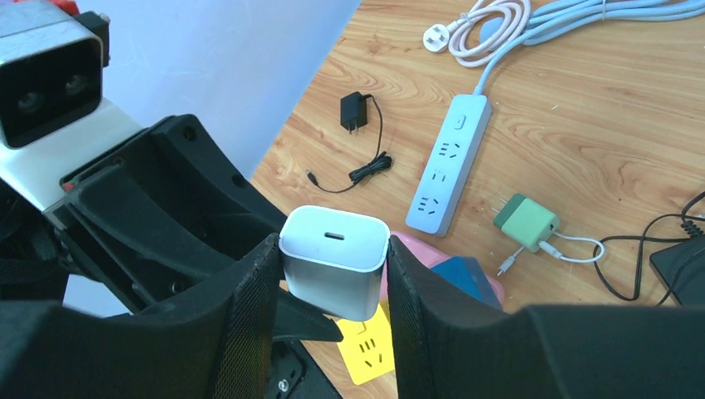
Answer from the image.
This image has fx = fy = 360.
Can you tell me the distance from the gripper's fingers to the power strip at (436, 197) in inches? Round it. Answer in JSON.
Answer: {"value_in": 11}
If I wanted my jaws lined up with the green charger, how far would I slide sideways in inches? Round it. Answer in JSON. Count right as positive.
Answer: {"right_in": 7}
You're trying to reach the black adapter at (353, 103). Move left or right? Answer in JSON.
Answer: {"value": "right"}
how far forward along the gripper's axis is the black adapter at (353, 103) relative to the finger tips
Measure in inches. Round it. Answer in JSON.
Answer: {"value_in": 15}
